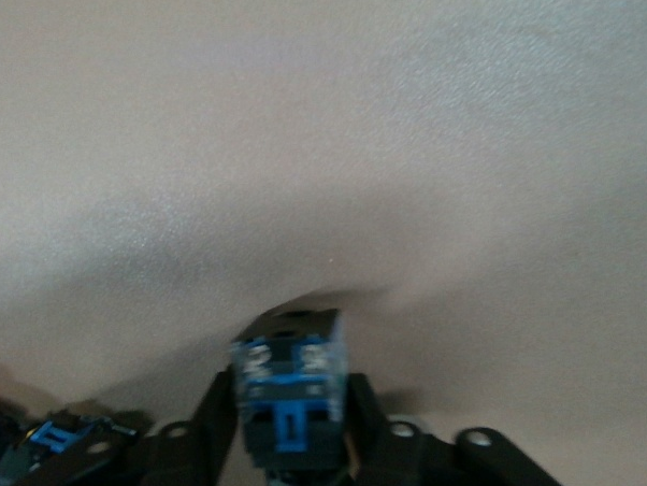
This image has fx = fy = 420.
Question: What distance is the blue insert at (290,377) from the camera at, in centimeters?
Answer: 12.2 centimeters

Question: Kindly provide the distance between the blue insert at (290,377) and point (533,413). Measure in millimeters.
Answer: 91 millimeters

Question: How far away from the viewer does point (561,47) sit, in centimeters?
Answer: 12.6 centimeters

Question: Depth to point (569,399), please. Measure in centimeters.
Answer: 14.7 centimeters

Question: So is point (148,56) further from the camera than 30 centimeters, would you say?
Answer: no

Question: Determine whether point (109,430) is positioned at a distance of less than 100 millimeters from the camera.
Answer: no

